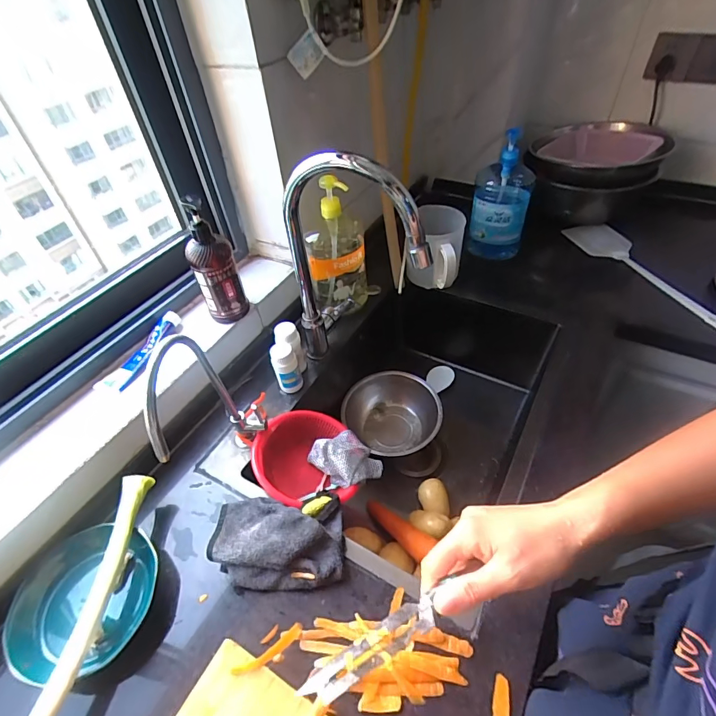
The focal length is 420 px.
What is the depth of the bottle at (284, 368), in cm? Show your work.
Edges: (277, 343), (295, 393)
Real size: about 9.2 cm
Size in the image = sqrt((295 - 277)^2 + (393 - 343)^2) = 53 px
Distance = focal length * real size / size in the image = 420 * 9.2 / 53 = 72.9 cm
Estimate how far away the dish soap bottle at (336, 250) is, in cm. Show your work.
Edges: (331, 174), (348, 311)
Real size: about 26.6 cm
Size in the image = sqrt((348 - 331)^2 + (311 - 174)^2) = 138 px
Distance = focal length * real size / size in the image = 420 * 26.6 / 138 = 81.0 cm
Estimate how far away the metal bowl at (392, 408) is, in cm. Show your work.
Edges: (340, 413), (443, 413)
Real size: about 21.8 cm
Size in the image = 443 - 340 = 103 px
Distance = focal length * real size / size in the image = 420 * 21.8 / 103 = 88.9 cm
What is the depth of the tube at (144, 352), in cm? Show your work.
Edges: (179, 316), (107, 390)
Real size: about 17.3 cm
Size in the image = sqrt((179 - 107)^2 + (390 - 316)^2) = 103 px
Distance = focal length * real size / size in the image = 420 * 17.3 / 103 = 70.5 cm
